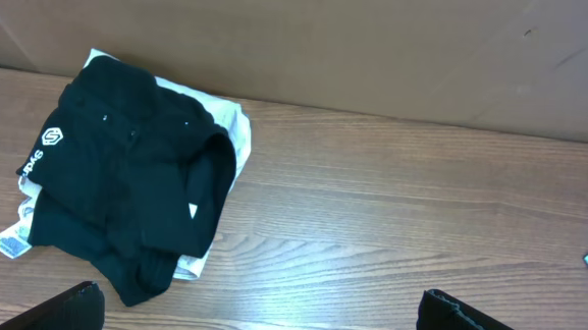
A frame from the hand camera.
Hey, how wide's the cloth near (131, 157)?
Answer:
Looks like 232mm.
